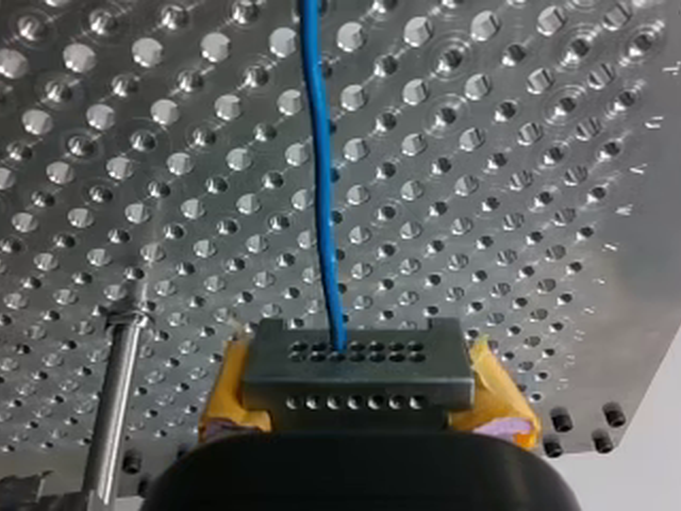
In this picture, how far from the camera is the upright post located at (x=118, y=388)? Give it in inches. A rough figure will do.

I'd say 10 inches.

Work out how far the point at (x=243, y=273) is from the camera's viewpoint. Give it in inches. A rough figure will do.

About 10 inches.

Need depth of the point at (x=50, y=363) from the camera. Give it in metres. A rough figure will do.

Approximately 0.29 metres.

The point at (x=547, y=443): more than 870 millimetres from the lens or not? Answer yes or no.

no

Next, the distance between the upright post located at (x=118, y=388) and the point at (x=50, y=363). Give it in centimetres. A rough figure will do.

About 6 centimetres, straight-line.

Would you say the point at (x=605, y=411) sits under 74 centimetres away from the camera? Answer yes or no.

yes

